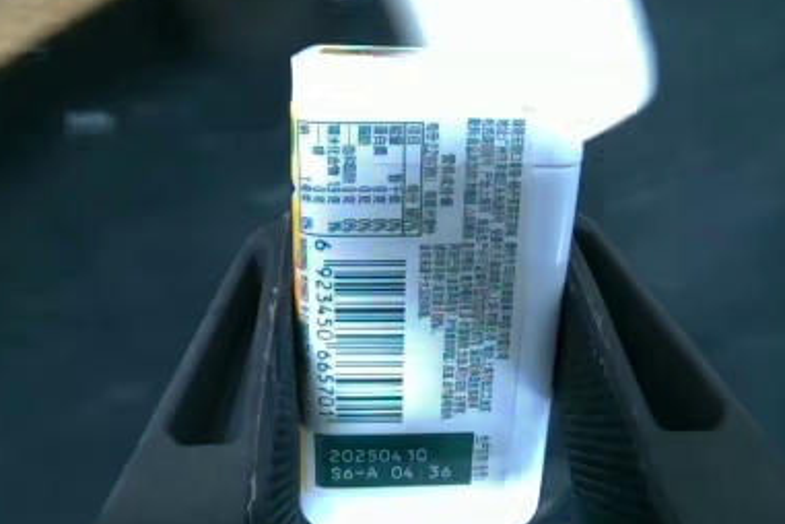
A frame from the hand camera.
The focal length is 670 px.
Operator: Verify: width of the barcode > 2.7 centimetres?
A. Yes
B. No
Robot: B.
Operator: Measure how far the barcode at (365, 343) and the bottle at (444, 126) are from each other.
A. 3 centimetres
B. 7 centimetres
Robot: A.
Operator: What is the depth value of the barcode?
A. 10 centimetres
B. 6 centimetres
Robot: A.
